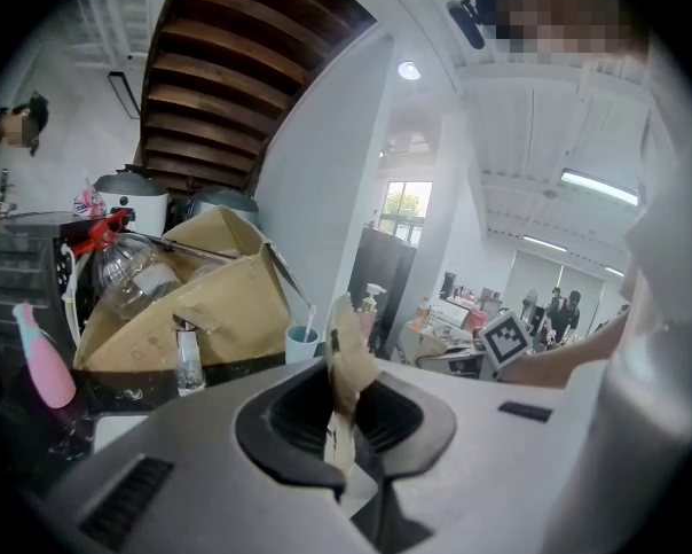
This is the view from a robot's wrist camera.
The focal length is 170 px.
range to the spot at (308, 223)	1025 millimeters
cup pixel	(300, 346)
